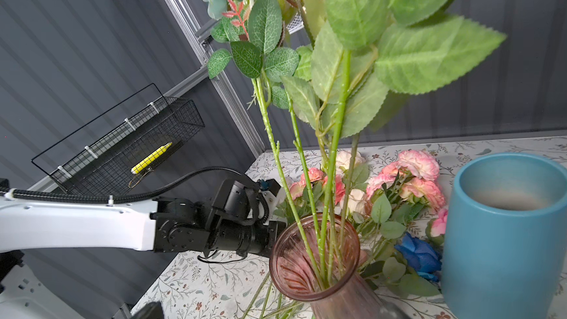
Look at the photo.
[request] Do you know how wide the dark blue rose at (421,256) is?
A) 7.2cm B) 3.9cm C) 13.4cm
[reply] B) 3.9cm
